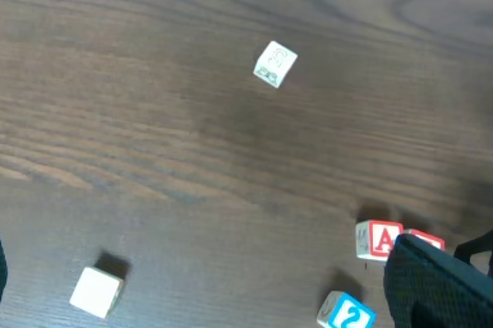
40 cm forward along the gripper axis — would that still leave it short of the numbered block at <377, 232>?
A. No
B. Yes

A

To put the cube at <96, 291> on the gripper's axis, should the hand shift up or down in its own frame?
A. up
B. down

B

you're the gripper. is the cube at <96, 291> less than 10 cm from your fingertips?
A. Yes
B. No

B

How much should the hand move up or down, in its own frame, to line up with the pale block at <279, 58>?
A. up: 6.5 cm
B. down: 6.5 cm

B

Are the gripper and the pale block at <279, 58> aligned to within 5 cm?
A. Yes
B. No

B

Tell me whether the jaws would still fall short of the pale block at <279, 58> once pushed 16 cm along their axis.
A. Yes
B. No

A

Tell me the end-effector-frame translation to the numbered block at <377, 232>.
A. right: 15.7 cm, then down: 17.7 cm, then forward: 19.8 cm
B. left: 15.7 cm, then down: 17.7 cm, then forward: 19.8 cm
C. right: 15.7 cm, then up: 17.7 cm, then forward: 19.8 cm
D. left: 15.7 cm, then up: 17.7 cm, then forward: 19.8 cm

A

